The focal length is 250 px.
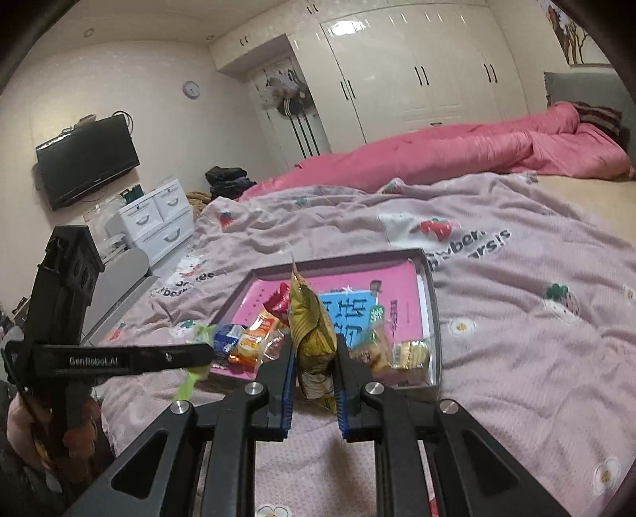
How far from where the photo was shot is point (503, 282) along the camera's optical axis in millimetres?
241

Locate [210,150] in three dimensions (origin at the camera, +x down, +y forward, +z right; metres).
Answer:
(-1.314, 2.114, -1.074)

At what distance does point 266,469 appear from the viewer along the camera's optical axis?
16.9 centimetres

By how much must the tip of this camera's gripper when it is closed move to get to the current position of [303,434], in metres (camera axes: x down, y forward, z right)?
(0.111, 0.067, -0.012)

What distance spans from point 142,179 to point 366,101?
2.209 meters

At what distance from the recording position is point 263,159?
2976 mm

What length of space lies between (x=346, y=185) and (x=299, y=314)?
25.87 inches

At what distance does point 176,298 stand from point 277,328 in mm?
305

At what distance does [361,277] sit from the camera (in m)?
0.369

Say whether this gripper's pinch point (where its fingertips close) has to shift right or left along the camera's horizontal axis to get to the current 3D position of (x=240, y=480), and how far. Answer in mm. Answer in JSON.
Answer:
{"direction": "left", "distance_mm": 19}

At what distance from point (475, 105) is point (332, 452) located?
2.879 meters

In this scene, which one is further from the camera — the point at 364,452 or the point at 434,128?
the point at 434,128

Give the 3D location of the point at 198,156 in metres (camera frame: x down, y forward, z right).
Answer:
(-1.184, 1.973, -1.129)

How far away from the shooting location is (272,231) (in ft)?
1.884

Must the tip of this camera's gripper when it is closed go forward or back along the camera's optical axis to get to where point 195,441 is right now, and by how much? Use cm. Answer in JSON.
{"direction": "back", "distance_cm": 7.0}

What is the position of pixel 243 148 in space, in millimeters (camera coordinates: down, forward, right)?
(-1576, 2584, -873)

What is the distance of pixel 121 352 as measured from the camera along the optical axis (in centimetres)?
10.2

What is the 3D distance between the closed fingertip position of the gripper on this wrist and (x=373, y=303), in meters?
0.200

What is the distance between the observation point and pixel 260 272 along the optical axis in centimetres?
44.3

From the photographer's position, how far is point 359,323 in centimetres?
29.3

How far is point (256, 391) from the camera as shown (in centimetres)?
7.5

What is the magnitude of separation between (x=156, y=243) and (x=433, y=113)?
8.826ft

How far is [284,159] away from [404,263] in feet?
11.089

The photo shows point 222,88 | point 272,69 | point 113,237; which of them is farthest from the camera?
point 272,69

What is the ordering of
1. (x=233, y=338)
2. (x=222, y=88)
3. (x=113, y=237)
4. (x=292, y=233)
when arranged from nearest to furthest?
(x=233, y=338)
(x=292, y=233)
(x=113, y=237)
(x=222, y=88)

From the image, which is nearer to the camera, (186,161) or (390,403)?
(390,403)

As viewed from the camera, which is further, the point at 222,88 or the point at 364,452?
the point at 222,88
